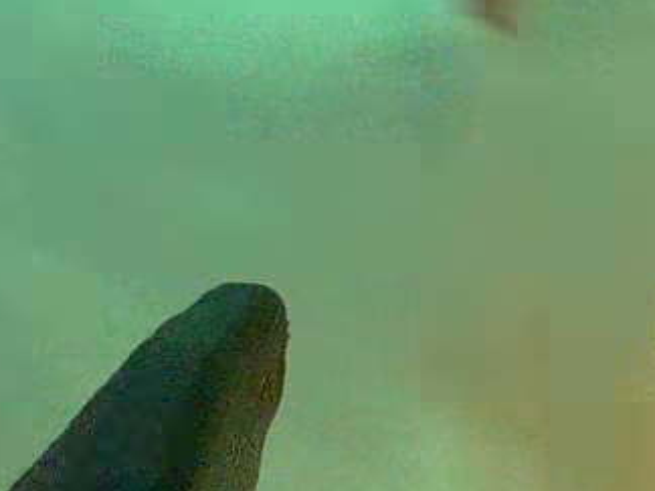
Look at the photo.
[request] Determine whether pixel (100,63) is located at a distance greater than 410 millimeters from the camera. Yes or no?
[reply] no
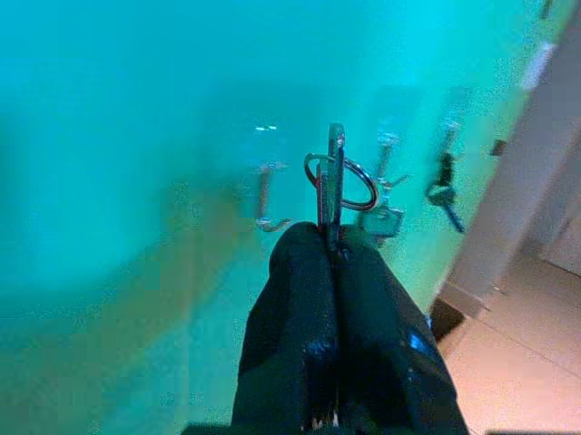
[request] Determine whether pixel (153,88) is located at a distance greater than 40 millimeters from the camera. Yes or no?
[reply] yes
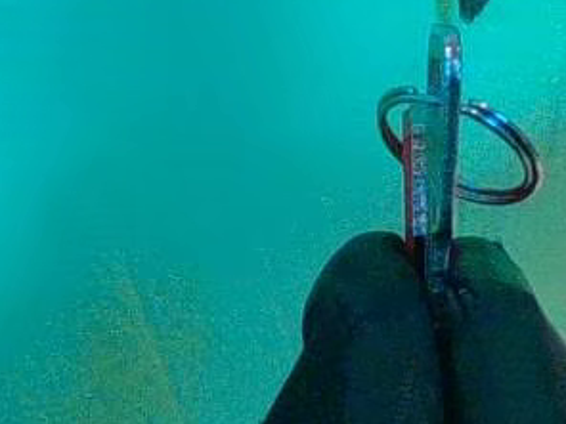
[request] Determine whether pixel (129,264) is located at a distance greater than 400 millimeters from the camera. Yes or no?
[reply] no
